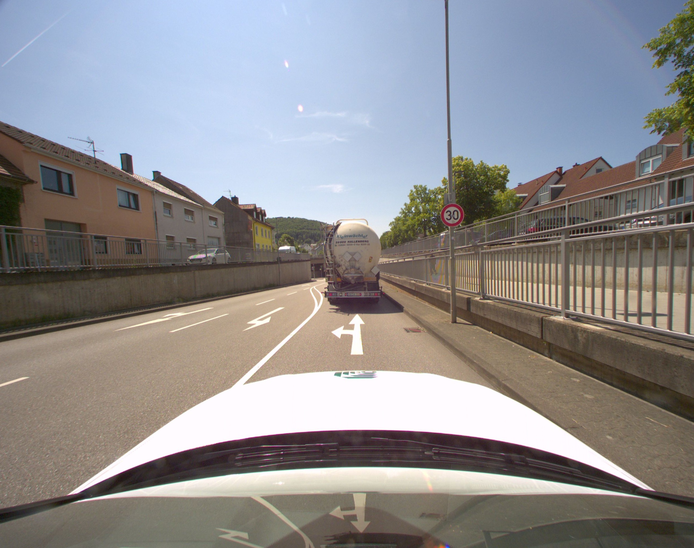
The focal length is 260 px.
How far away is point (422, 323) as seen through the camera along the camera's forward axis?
722cm

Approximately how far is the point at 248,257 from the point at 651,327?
970 inches

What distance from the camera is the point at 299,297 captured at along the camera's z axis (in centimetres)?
1670

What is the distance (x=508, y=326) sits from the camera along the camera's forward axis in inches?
198

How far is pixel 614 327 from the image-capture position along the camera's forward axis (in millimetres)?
3118

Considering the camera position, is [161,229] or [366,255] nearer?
[366,255]

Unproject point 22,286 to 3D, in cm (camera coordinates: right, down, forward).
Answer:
(-959, 41, 757)

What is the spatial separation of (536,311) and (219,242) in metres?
35.8

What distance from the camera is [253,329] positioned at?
7197 mm

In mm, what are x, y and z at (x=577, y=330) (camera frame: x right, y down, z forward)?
(2873, 721, 3301)

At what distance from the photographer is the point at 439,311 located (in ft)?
28.4

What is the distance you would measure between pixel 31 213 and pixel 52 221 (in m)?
1.30

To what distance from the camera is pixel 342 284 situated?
1124 centimetres

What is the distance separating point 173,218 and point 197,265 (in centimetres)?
1257

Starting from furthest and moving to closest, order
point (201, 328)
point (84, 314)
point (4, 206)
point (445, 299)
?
1. point (4, 206)
2. point (84, 314)
3. point (445, 299)
4. point (201, 328)

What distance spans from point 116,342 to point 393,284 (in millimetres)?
16639

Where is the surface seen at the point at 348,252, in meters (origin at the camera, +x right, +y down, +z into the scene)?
(-0.14, -0.82, 10.58)

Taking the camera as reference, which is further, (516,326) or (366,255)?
(366,255)

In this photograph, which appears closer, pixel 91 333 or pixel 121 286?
pixel 91 333

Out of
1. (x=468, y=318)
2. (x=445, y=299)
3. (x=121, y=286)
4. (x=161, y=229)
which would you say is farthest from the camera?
(x=161, y=229)

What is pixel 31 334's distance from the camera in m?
6.84

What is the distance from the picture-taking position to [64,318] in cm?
861

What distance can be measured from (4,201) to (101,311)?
8548 mm
